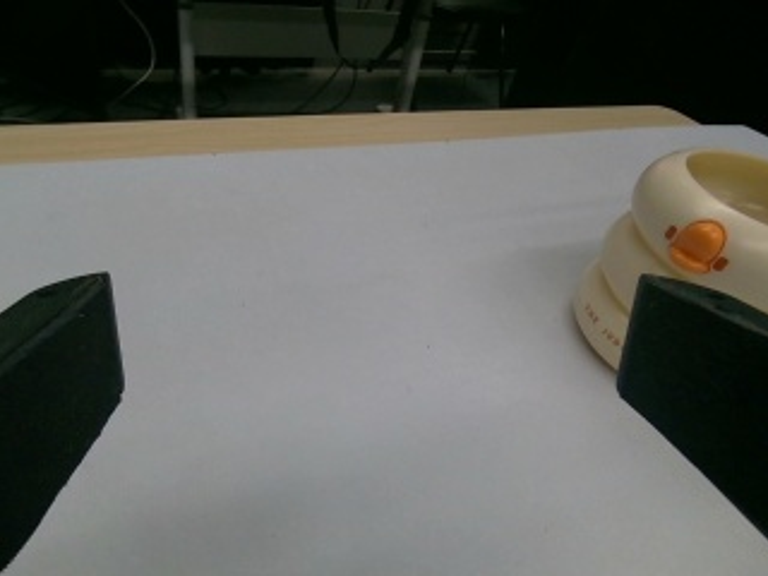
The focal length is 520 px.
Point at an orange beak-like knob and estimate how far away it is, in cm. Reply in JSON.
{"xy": [697, 243], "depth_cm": 21.2}
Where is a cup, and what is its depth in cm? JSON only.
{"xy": [750, 258], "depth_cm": 20.5}
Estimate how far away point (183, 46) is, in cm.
141.9
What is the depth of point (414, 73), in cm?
163.3
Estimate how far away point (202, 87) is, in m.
1.908
